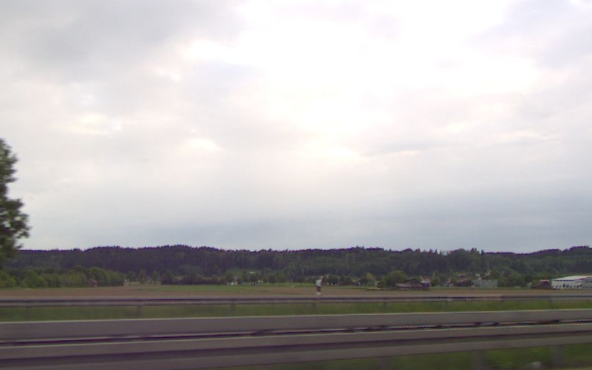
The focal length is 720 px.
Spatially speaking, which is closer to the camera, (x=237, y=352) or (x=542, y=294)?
(x=237, y=352)

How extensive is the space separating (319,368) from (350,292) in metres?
21.3

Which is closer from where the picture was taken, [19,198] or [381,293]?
[19,198]

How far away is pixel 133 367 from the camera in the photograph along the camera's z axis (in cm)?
710

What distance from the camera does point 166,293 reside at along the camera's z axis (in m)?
24.8

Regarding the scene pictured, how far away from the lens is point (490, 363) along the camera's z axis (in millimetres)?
11535

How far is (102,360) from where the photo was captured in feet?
22.5

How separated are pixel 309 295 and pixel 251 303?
2.38 meters

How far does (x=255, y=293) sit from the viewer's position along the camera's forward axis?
2716 cm

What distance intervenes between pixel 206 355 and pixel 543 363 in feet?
22.8

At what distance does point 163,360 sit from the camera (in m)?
7.29

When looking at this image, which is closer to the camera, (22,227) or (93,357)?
(93,357)

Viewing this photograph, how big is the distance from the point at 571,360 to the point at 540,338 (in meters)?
1.62

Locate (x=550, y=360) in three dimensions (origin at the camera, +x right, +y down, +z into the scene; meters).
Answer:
(4.15, 2.83, 12.54)

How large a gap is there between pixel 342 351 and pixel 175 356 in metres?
2.38

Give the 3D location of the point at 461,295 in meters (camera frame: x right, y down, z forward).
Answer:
(7.60, 5.05, 35.06)

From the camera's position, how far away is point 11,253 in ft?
85.4

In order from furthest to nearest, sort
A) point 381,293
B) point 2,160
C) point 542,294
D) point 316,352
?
point 542,294
point 381,293
point 2,160
point 316,352

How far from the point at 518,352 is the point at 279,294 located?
53.5 feet

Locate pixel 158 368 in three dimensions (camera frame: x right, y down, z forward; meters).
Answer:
(-1.44, 1.84, 7.27)

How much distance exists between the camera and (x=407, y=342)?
9.77m

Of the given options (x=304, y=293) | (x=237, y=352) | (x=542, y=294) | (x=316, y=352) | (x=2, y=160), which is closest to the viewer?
(x=237, y=352)

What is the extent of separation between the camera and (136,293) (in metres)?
26.6
